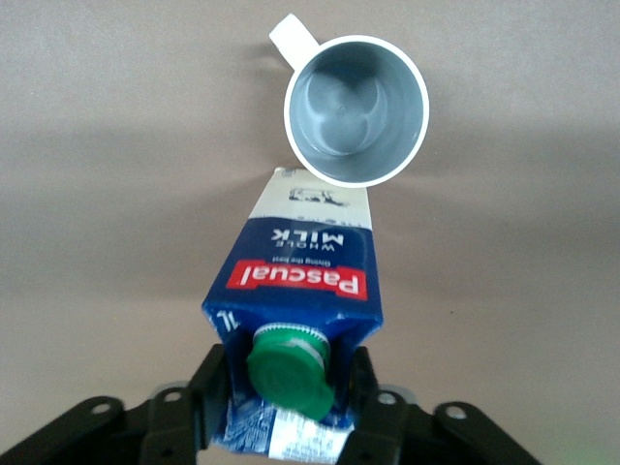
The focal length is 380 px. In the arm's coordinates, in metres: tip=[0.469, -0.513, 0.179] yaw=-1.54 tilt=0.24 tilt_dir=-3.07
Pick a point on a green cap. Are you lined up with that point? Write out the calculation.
Green cap: at (289, 357)
Where the gripper would land: (289, 378)
Error right in the picture: about 0.002 m
Error up in the picture: about 0.031 m
Picture right, in the arm's axes = (cos(yaw), sin(yaw)) = (cos(-1.54), sin(-1.54)) = (0.031, -1.000)
Picture up, in the arm's axes = (-sin(yaw), cos(yaw)) = (1.000, 0.031)
Move = error right * picture right + error up * picture up = 0.002 * (0.031, -1.000) + 0.031 * (1.000, 0.031) = (0.031, -0.001) m
New position = tip + move = (0.469, -0.513) + (0.031, -0.001) = (0.500, -0.514) m
Distance to move = sqrt(0.031^2 + (-0.001)^2) = 0.031 m
Lined up (within 0.02 m)? 0.031 >= 0.02, so no
